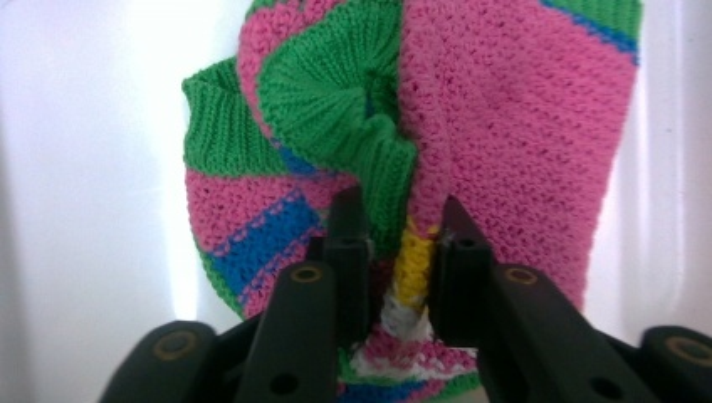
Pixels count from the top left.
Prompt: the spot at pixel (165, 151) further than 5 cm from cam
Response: Yes

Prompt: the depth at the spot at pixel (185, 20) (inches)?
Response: 4.5 in

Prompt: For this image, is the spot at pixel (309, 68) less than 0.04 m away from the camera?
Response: No

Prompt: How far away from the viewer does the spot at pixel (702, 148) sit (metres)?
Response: 0.139 m

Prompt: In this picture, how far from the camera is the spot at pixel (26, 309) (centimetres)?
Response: 11.2 cm

